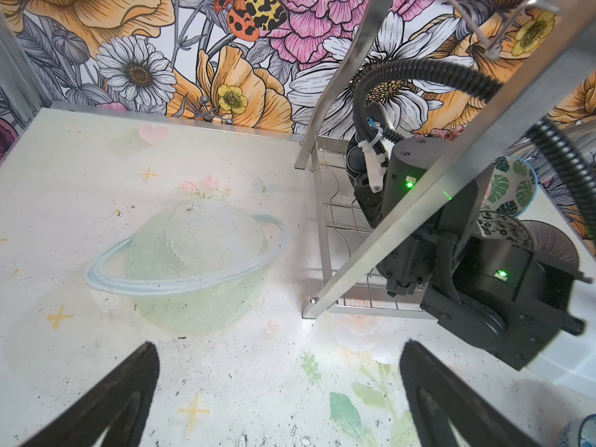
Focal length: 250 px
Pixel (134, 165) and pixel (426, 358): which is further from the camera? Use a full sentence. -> Of pixel (134, 165) and pixel (426, 358), the more remote from the camera is pixel (134, 165).
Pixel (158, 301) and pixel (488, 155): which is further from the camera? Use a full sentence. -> Of pixel (158, 301) and pixel (488, 155), the more remote from the camera is pixel (158, 301).
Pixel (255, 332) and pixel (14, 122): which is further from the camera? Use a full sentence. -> Of pixel (255, 332) and pixel (14, 122), the more remote from the camera is pixel (14, 122).
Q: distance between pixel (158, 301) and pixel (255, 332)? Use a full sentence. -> The 3D distance between pixel (158, 301) and pixel (255, 332) comes to 13.0cm.
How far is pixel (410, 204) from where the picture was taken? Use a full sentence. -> The estimated depth of pixel (410, 204) from the camera is 16.1cm.
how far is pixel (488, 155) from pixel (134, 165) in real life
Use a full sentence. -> In the real scene, pixel (134, 165) and pixel (488, 155) are separated by 46.3cm, point to point.
